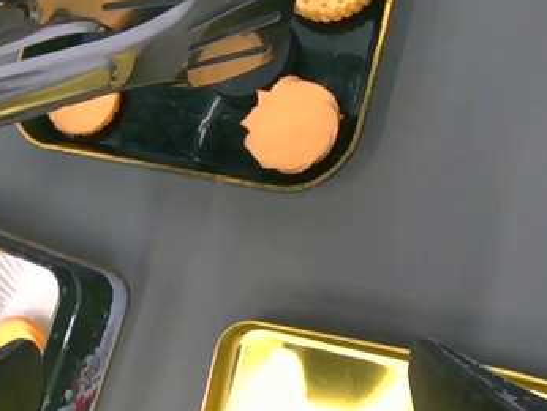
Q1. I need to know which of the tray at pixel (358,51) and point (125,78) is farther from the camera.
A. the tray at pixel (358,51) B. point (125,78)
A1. A.

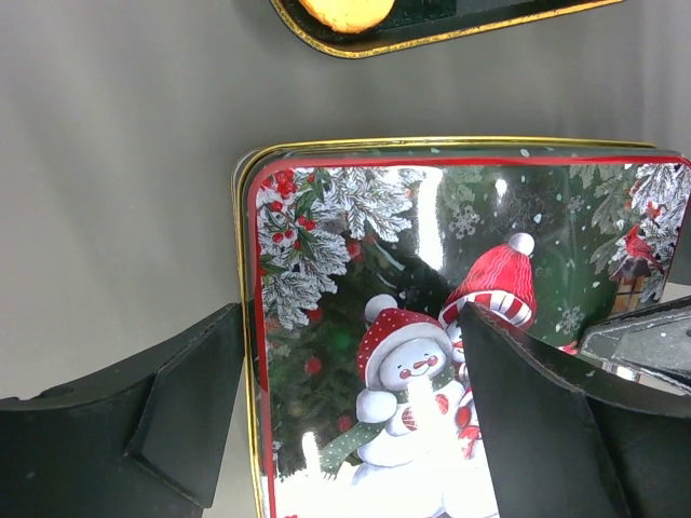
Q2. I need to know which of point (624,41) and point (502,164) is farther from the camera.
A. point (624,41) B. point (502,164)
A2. A.

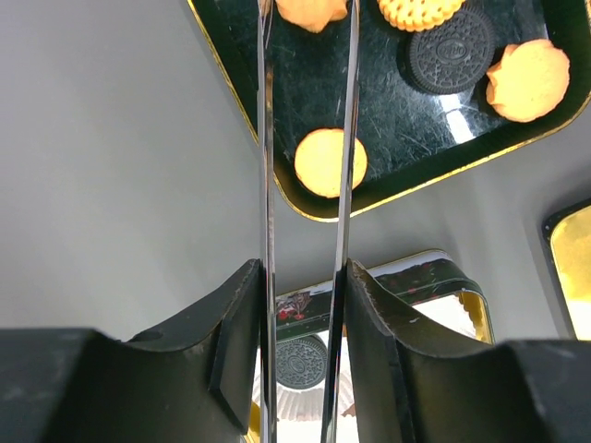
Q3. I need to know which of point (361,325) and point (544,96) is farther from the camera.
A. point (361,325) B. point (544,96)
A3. B.

